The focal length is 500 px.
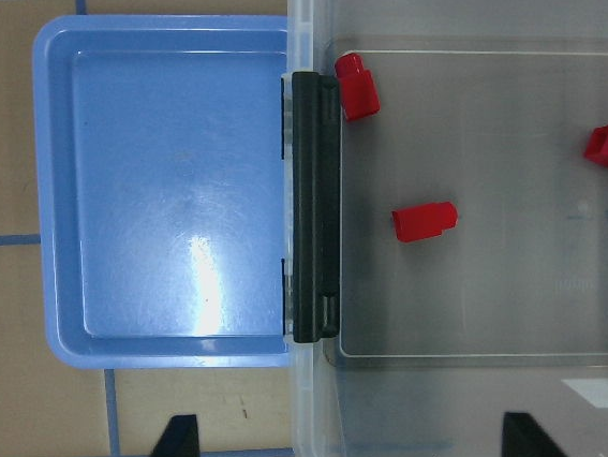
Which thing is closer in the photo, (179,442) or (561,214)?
(179,442)

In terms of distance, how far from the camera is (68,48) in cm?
48.0

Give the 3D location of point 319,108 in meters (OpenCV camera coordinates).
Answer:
(0.010, -0.079, 0.328)

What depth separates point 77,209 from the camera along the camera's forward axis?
502mm

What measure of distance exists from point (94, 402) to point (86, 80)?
32.7 centimetres

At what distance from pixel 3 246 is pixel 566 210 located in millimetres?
572

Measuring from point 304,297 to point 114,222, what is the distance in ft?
0.858

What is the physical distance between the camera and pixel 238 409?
0.517m

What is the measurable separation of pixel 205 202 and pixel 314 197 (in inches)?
8.03

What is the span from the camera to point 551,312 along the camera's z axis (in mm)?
507

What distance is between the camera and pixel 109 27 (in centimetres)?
46.7

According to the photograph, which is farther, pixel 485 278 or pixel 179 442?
pixel 485 278

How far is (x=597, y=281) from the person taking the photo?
1.653 feet

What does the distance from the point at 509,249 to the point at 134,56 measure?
1.383ft

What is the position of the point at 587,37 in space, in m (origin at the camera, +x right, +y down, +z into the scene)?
(0.278, -0.188, 0.482)

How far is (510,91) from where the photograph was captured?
19.35 inches

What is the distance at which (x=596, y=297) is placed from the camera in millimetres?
505

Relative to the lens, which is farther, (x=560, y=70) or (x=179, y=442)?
(x=560, y=70)

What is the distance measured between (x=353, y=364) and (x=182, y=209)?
0.236 m

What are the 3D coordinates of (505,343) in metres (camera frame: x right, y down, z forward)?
(0.210, 0.120, 0.510)

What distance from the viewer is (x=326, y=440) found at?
0.361m
